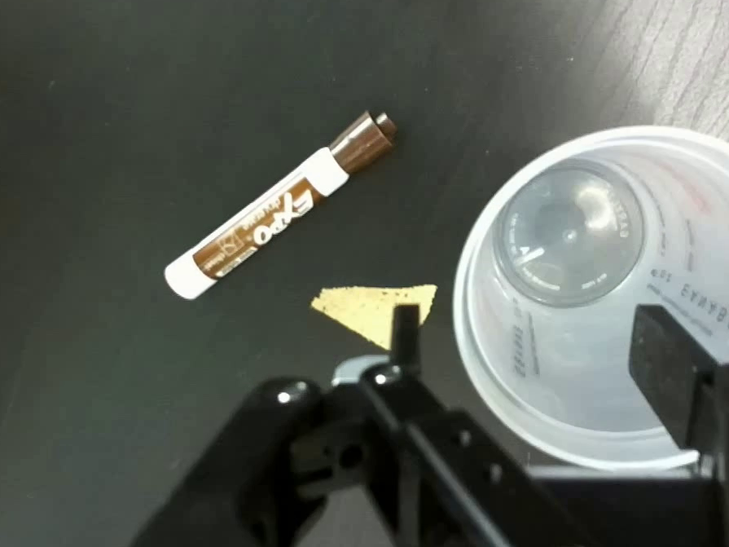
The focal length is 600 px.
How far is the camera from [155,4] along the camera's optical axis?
0.863ft

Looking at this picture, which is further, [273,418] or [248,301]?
[248,301]

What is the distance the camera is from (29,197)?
0.30 meters

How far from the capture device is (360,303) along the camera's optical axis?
11.07 inches

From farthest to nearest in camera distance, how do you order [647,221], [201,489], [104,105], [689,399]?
[104,105] > [647,221] > [689,399] > [201,489]

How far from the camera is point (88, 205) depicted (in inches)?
11.50

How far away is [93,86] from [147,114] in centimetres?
2.7

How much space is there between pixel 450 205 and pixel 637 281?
0.09 m

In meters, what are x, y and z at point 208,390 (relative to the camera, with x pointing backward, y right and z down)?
(-0.306, -0.077, 0.059)

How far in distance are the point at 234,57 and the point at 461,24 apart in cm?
9.8

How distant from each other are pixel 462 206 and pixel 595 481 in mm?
181

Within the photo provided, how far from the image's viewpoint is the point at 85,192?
291mm

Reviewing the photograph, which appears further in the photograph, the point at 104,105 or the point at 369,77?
the point at 104,105

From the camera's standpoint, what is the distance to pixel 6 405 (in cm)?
32.8

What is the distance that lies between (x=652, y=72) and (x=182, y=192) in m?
0.21

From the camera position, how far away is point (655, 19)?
230 millimetres

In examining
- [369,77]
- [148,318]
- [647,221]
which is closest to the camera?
[647,221]

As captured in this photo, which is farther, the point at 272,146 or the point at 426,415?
the point at 272,146

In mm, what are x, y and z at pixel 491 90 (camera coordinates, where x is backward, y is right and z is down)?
(-248, 54, -77)

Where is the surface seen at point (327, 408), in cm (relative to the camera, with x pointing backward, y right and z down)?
(-12.1, -0.7, 2.7)

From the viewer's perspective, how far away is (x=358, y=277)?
0.28m

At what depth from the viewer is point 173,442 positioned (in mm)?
317

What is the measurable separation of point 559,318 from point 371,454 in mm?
149
